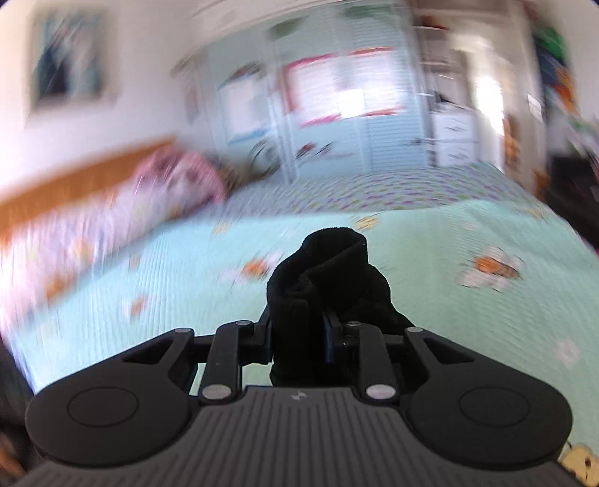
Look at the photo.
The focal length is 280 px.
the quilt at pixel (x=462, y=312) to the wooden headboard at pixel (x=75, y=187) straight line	1.75 metres
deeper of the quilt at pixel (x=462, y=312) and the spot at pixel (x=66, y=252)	The spot at pixel (x=66, y=252)
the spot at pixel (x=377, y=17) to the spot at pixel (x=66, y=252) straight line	2.68 metres
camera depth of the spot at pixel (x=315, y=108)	2.28 metres
